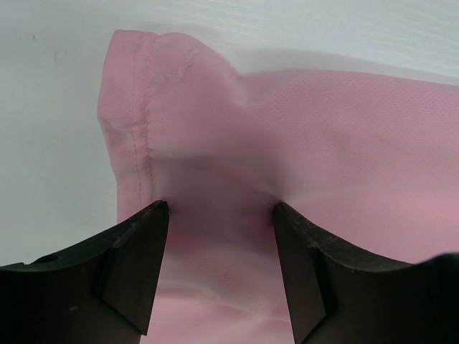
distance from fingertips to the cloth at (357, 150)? about 7.4 cm
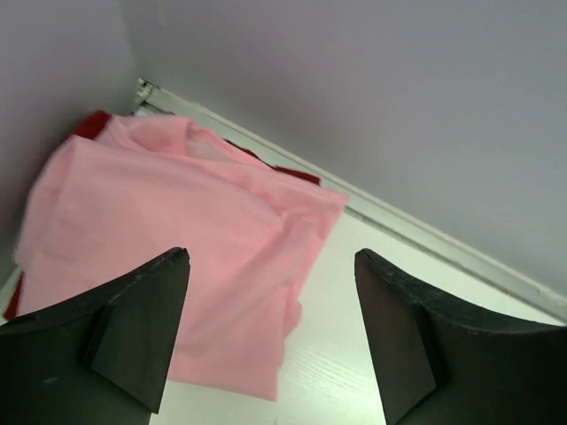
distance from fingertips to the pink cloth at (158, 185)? about 17.7 cm
